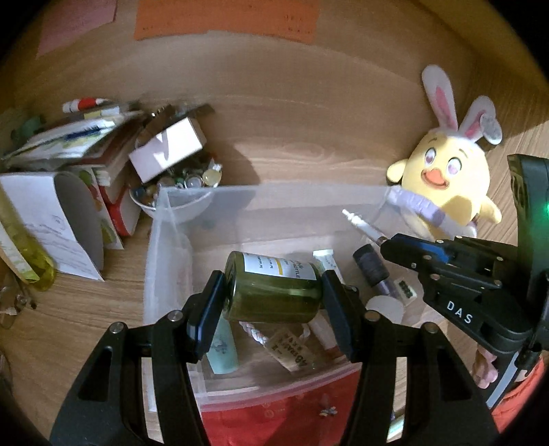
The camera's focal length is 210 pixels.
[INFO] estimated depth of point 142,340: 6.4 cm
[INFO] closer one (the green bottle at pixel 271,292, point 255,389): the green bottle at pixel 271,292
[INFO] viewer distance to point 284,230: 23.5 cm
